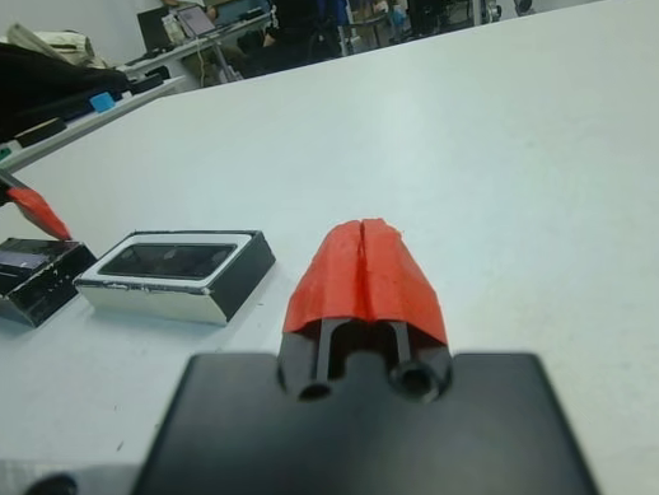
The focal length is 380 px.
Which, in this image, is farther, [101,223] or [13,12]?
[13,12]

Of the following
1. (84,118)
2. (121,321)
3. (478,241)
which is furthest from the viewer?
(84,118)

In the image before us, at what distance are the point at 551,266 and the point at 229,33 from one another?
3.216 meters

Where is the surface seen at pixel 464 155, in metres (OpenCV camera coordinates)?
(0.090, -0.061, 0.248)

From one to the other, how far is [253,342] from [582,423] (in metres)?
0.125

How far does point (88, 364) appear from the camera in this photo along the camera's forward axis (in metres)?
0.194

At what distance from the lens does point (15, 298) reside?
23.1 cm

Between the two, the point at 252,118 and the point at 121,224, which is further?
the point at 252,118

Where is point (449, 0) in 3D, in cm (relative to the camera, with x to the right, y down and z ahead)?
(99.5, -203.6, 314.8)

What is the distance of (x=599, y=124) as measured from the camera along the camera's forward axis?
0.227 metres

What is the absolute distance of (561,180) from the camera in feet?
0.632

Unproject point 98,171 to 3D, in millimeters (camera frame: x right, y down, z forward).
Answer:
(-299, -98, 523)

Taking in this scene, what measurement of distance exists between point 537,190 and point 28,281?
0.295 meters

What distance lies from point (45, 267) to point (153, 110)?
2.195 feet

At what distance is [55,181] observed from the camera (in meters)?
0.556

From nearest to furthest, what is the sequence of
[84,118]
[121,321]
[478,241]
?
[478,241], [121,321], [84,118]

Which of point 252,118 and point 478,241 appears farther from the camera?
point 252,118

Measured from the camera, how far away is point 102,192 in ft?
1.424

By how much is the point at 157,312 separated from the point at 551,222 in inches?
7.91

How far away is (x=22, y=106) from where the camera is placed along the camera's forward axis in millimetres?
1084

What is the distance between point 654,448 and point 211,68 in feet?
11.752

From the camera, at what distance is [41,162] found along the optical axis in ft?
2.369

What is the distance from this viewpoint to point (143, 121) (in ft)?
2.414
